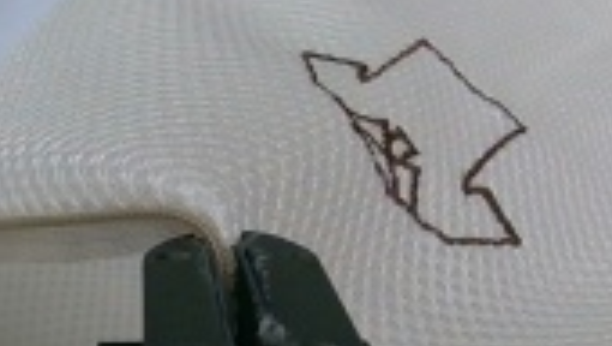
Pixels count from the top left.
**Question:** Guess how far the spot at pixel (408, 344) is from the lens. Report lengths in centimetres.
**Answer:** About 18.2 cm.

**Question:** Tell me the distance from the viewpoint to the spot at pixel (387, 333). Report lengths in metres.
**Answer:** About 0.183 m.

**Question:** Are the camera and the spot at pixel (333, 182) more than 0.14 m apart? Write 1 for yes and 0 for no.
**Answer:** 1

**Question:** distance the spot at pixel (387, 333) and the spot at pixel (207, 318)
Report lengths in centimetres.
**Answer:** About 10.4 cm.

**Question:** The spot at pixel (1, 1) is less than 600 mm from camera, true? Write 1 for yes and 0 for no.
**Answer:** 1

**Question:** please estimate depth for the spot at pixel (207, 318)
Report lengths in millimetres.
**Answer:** About 85 mm.

